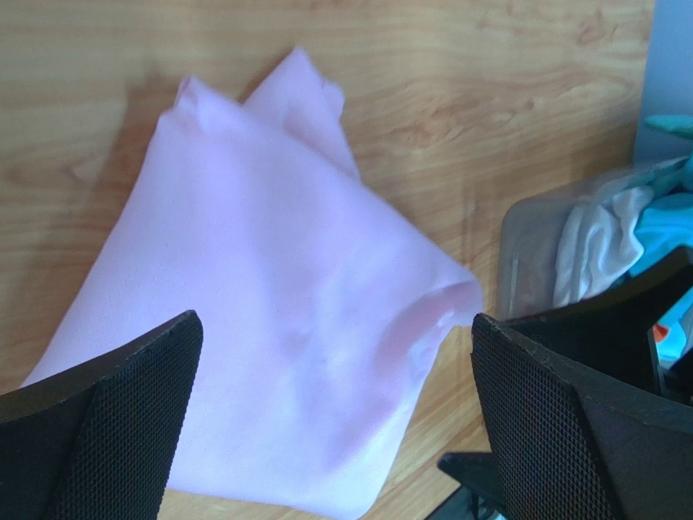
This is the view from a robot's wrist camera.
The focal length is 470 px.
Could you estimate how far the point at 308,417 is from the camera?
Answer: I'd estimate 27.0 centimeters.
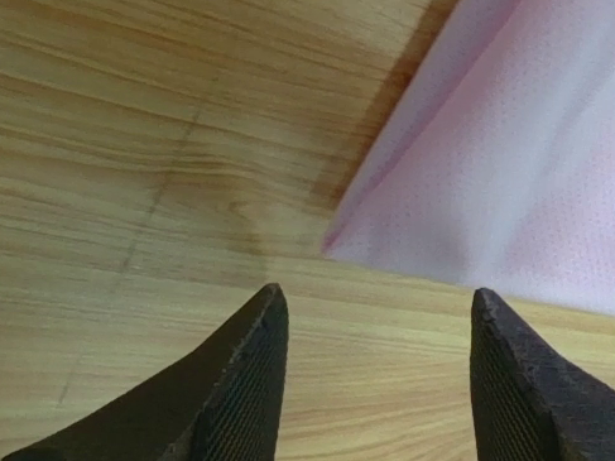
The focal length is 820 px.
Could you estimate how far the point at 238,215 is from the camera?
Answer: I'd estimate 14.7 centimeters.
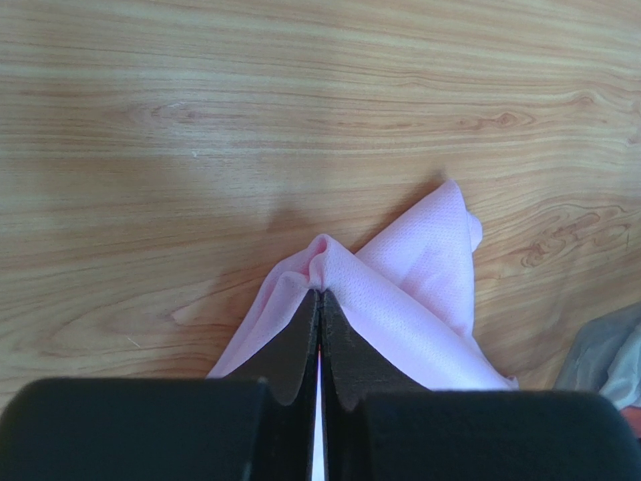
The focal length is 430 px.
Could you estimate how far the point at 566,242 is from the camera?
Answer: I'd estimate 28.2 centimeters.
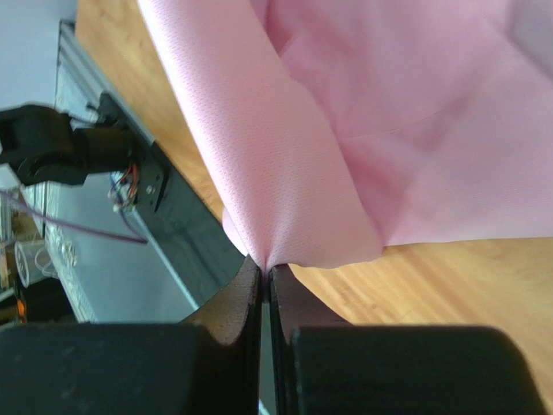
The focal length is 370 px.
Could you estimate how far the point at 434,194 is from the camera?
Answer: I'd estimate 22.8 centimeters.
